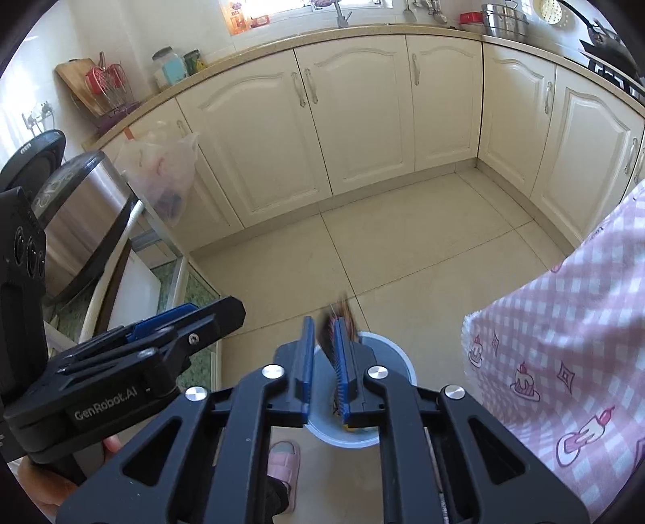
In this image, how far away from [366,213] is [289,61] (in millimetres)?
724

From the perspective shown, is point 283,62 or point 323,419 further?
point 283,62

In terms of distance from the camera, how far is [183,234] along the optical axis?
3.357 feet

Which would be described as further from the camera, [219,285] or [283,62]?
[219,285]

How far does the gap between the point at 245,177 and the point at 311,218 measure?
378 mm

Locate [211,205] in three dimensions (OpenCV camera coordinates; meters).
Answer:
(-0.468, -0.243, 0.963)

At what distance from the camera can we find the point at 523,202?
0.890 metres

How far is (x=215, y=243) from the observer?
1121 mm

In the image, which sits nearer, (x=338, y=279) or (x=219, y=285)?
(x=338, y=279)

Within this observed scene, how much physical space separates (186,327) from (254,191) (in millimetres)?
962

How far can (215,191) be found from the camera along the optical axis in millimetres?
922

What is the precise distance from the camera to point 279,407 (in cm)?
6.3

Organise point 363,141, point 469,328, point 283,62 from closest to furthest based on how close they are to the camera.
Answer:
point 469,328, point 283,62, point 363,141

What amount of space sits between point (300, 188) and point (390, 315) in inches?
24.95

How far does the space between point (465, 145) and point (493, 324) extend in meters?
1.139

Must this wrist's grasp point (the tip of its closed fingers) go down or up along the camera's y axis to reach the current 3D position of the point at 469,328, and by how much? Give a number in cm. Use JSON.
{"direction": "down", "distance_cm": 7.8}

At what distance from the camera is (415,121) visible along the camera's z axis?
35.12 inches

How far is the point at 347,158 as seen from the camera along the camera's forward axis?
0.973 m

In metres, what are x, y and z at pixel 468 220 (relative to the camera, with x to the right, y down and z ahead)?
(0.648, -0.187, 0.951)

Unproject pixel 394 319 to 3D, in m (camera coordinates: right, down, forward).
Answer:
(0.238, 0.187, 0.776)

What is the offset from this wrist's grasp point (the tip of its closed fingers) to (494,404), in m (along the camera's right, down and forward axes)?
(0.262, 0.179, 0.136)

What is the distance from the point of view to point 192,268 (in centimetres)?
69.3

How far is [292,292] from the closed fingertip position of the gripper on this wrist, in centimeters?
81.5

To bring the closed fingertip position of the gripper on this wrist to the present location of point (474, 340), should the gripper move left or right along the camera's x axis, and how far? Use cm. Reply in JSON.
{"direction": "right", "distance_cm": 25.3}

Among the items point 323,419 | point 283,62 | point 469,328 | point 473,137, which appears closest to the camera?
point 469,328

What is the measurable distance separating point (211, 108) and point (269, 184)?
1.307 ft

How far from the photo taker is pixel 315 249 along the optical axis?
1.040 metres
